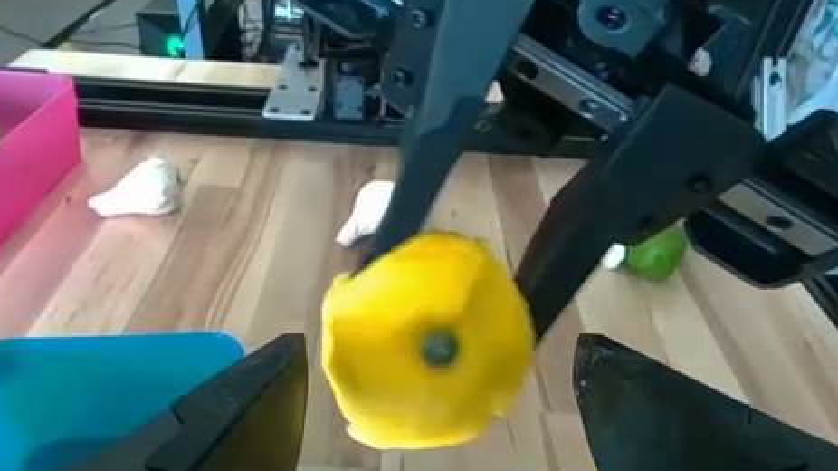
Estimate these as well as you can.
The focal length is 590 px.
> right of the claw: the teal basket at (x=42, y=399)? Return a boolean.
false
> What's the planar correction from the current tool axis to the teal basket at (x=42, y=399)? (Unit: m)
left 0.184m, down 0.105m
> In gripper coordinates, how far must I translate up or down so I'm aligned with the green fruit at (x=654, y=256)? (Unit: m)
down 0.083m
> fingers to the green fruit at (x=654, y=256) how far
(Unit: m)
~0.354m
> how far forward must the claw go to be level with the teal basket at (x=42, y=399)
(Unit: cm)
~14.8cm
